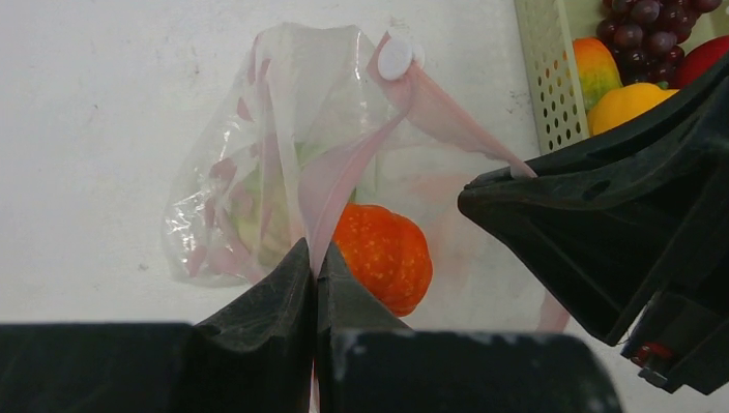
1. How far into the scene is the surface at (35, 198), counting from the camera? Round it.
In this image, the depth of the surface at (35, 198) is roughly 37 centimetres.
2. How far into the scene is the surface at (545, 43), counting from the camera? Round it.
In this image, the depth of the surface at (545, 43) is roughly 39 centimetres.
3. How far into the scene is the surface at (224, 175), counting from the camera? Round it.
In this image, the depth of the surface at (224, 175) is roughly 38 centimetres.
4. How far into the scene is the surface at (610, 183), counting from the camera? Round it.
In this image, the depth of the surface at (610, 183) is roughly 13 centimetres.
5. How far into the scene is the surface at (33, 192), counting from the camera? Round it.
In this image, the depth of the surface at (33, 192) is roughly 37 centimetres.
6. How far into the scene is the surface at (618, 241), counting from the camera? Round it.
In this image, the depth of the surface at (618, 241) is roughly 15 centimetres.
